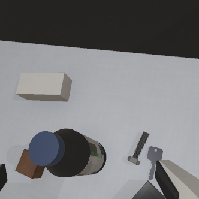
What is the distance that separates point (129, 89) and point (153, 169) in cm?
12.8

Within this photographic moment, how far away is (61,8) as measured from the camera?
1.372m

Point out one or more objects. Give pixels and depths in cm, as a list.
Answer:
- block [29, 166]: 28.1 cm
- key [153, 157]: 26.6 cm
- bottle [67, 153]: 17.6 cm
- bolt [138, 148]: 26.7 cm

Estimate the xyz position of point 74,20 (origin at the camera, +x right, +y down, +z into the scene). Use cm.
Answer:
(-17.8, -54.9, 129.7)

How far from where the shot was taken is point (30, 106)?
0.352 meters

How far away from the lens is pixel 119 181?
270 millimetres

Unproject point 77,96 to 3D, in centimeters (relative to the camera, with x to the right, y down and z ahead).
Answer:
(-3.9, -0.6, 33.4)

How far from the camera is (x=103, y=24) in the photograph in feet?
3.993

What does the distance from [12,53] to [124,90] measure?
271mm

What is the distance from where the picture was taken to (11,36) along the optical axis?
55.56 inches

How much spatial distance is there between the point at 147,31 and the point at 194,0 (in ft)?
1.036

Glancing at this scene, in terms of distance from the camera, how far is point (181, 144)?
266 millimetres

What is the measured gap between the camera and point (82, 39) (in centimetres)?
122.0

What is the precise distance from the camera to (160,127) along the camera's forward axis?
281mm

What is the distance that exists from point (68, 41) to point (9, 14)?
26.00 inches
